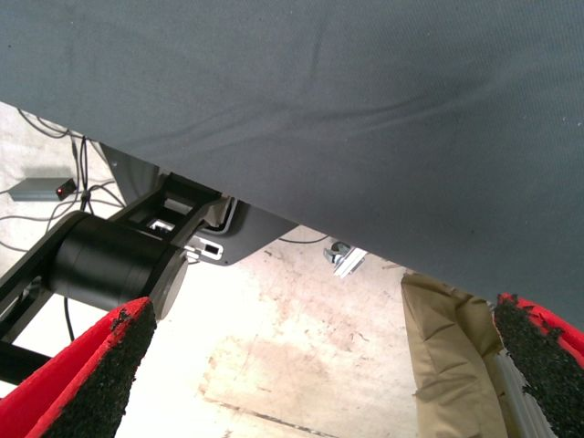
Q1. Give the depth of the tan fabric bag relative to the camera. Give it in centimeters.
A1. 97.3 centimetres

